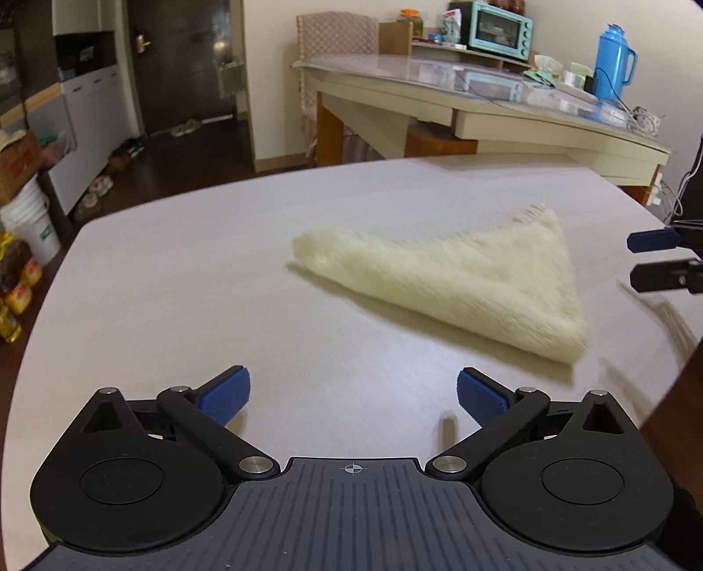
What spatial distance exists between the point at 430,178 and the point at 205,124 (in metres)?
3.125

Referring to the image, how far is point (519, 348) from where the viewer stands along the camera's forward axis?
0.604 feet

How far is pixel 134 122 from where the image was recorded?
2341 mm

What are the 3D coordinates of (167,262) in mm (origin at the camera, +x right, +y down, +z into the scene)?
(-155, -23, 245)

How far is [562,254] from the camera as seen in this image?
232 mm

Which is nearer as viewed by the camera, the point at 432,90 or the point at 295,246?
the point at 295,246

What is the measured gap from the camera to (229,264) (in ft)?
0.799

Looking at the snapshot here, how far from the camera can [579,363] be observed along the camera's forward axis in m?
0.179

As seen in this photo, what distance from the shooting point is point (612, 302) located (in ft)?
0.723

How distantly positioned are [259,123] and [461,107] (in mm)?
1625

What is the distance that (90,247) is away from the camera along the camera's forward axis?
10.42 inches

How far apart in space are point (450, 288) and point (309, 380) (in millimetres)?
99

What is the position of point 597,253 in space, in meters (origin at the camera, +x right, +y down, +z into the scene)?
(0.255, -0.038, 0.272)

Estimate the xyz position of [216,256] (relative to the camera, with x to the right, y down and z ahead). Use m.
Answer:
(-0.110, -0.027, 0.252)

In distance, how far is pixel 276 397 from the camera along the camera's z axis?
16.5 centimetres

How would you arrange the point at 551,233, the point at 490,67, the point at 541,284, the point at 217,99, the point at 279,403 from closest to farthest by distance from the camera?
the point at 279,403, the point at 541,284, the point at 551,233, the point at 490,67, the point at 217,99

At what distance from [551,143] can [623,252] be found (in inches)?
11.24

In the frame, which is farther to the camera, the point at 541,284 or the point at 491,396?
the point at 541,284

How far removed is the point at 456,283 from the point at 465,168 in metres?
0.268

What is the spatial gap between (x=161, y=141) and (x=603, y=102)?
325.4 centimetres

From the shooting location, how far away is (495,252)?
22.9 centimetres

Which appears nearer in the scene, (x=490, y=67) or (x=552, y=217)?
(x=552, y=217)

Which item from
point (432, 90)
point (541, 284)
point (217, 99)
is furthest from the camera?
point (217, 99)
